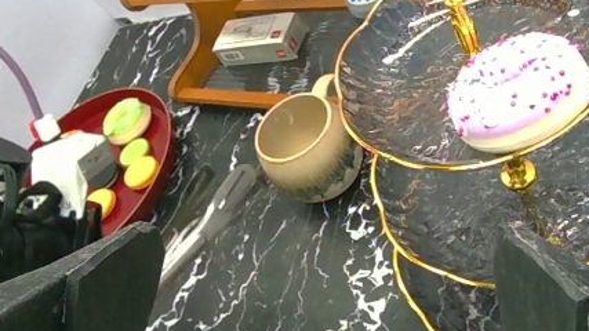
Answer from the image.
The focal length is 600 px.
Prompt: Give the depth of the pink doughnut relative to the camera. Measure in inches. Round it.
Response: 11

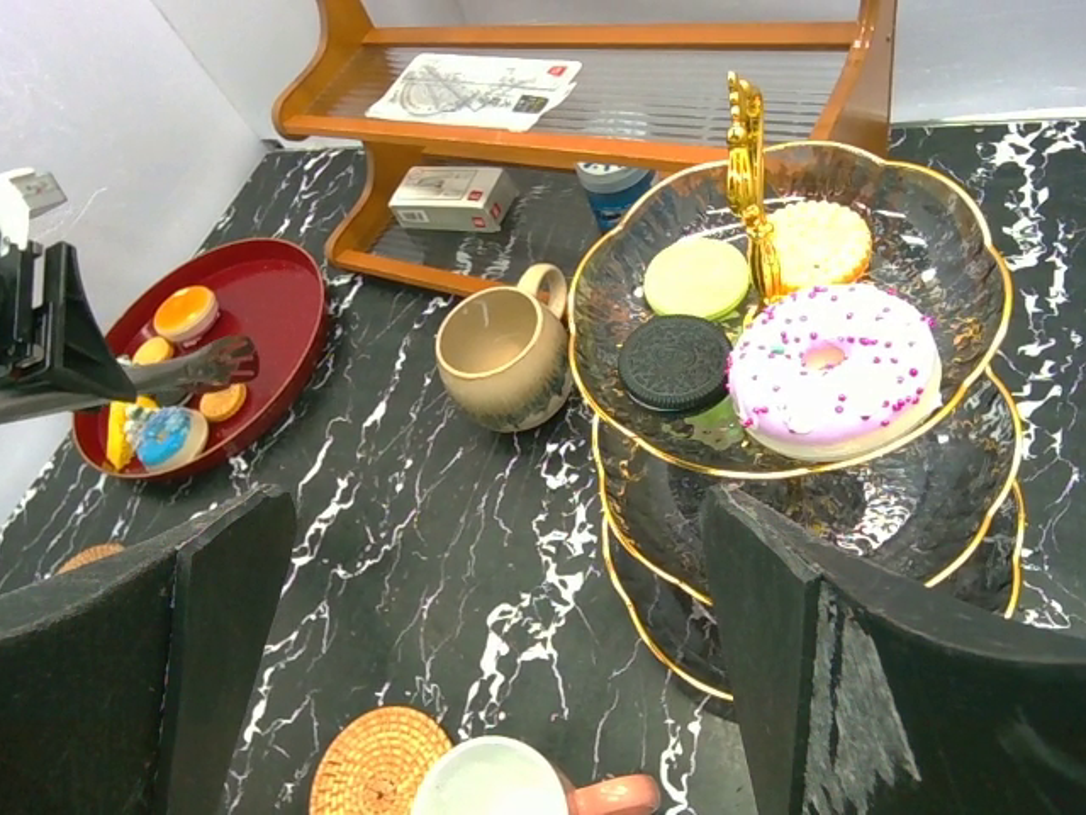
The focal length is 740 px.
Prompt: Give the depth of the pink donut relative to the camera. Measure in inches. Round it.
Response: 9

